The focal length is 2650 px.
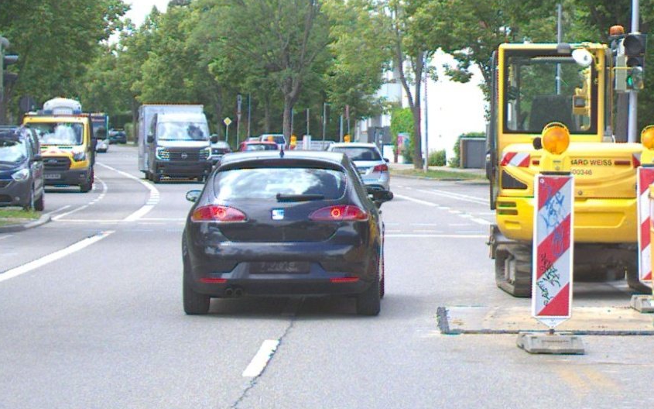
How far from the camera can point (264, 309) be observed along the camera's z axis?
953 inches

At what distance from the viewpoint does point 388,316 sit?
2264cm

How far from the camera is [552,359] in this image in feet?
61.7

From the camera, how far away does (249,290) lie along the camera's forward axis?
73.3ft

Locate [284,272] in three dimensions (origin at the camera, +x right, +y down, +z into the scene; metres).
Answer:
(-0.36, 0.56, 22.14)

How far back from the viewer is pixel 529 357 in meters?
19.0

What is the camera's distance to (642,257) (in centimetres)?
2666

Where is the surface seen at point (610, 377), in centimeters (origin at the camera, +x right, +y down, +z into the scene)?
(186, 113, 1745)

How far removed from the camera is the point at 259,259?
22131 millimetres

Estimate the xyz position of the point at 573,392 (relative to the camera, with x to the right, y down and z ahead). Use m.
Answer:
(1.53, 1.16, 16.45)

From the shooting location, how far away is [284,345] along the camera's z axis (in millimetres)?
20010

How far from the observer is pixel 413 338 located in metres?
20.8
